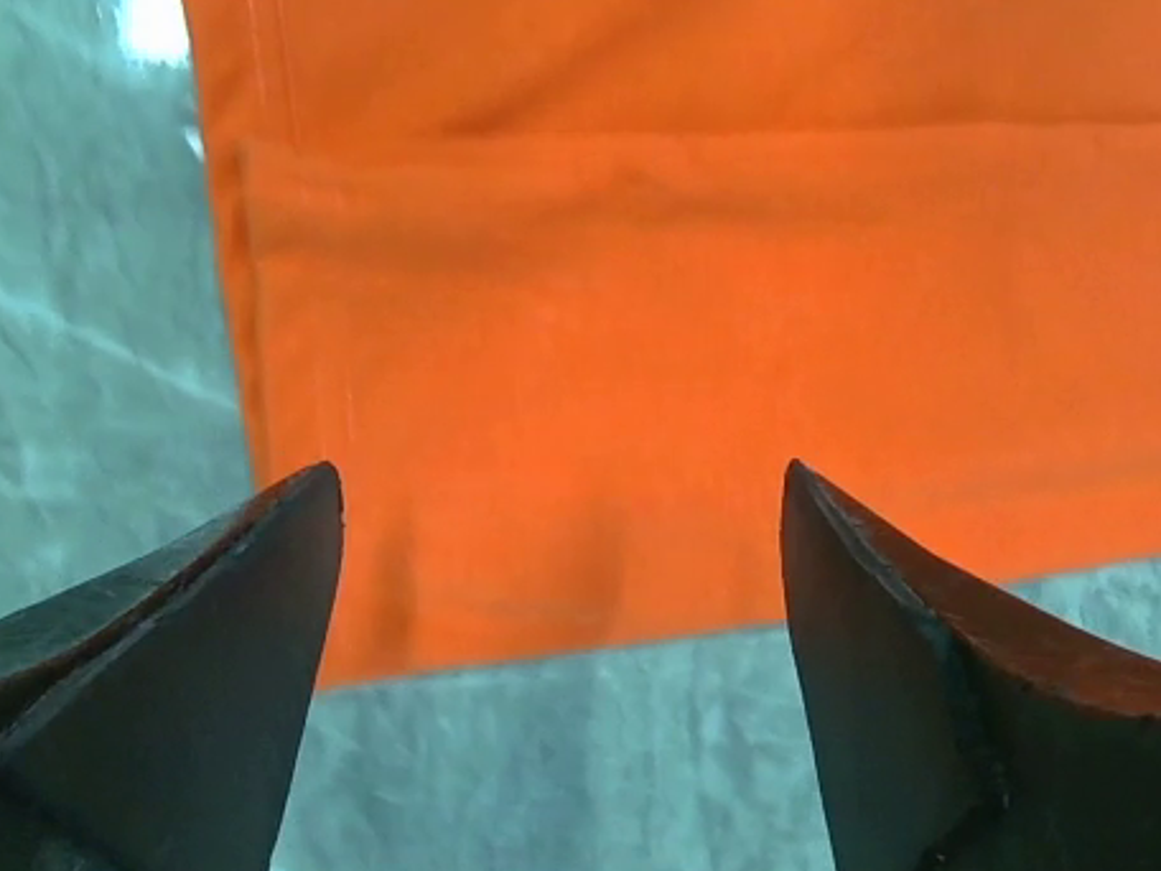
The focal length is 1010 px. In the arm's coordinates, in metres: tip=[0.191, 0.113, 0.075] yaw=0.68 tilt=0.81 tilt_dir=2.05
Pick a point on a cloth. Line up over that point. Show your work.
Cloth: at (691, 126)
Where the gripper would land: (504, 430)
Offset right in the picture ≈ 0.041 m
Offset up in the picture ≈ 0.066 m
Picture right, in the arm's axes = (cos(yaw), sin(yaw)) = (cos(0.68), sin(0.68)) = (0.778, 0.629)
Picture up, in the arm's axes = (-sin(yaw), cos(yaw)) = (-0.629, 0.778)
Move = offset right * picture right + offset up * picture up = 0.041 * (0.778, 0.629) + 0.066 * (-0.629, 0.778) = (-0.010, 0.077) m
Target = tip + move = (0.191, 0.113) + (-0.010, 0.077) = (0.181, 0.190) m
Length of the move = sqrt((-0.010)^2 + 0.077^2) = 0.078 m
Lined up already (within 0.02 m)? 0.078 >= 0.02, so no
